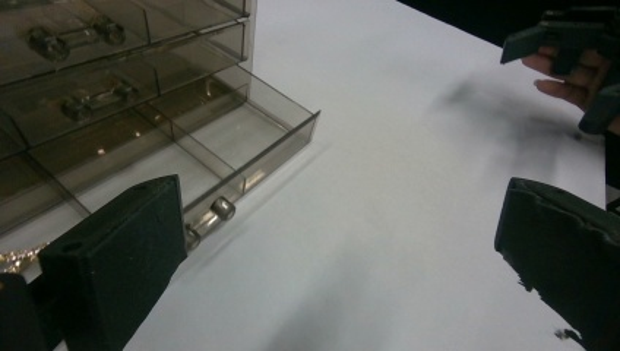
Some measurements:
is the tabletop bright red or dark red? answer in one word white
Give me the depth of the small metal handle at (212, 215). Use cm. 17.6
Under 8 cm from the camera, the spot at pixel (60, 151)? no
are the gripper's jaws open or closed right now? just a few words they're wide open
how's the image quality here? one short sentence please it's a bit soft and grainy, with some dim areas and soft shadows.
